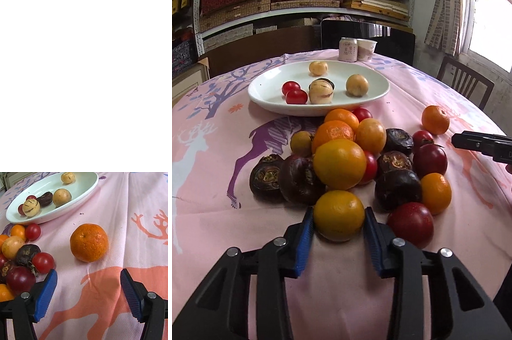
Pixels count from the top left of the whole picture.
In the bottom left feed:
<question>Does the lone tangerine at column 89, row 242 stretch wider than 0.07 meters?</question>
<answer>no</answer>
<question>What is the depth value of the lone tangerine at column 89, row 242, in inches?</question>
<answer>5.2 inches</answer>
